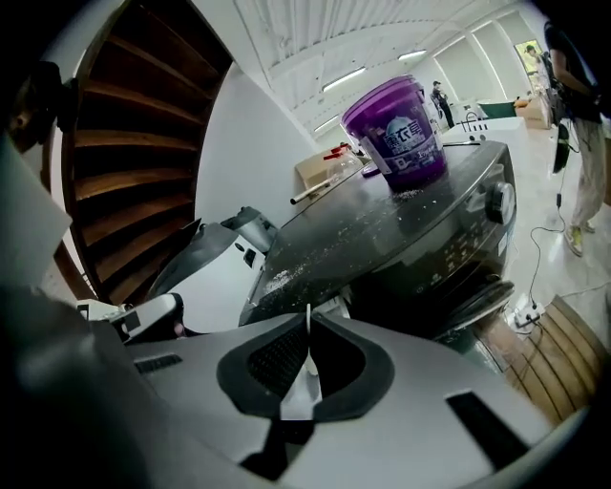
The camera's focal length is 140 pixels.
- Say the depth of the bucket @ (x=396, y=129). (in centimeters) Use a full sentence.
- Measured from the camera, the bucket @ (x=396, y=129) is 16.7 cm away.
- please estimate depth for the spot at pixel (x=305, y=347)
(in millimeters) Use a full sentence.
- From the lens, the spot at pixel (x=305, y=347) is about 93 mm away.
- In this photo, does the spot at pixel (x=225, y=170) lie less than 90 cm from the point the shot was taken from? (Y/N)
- N
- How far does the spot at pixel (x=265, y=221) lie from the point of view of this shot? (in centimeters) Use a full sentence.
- Seen from the camera, the spot at pixel (x=265, y=221) lies at a depth of 129.0 cm.
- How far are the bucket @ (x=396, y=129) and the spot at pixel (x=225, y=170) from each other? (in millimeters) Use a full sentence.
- Between the bucket @ (x=396, y=129) and the spot at pixel (x=225, y=170), the distance is 1649 mm.
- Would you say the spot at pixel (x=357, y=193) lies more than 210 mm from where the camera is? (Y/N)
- Y
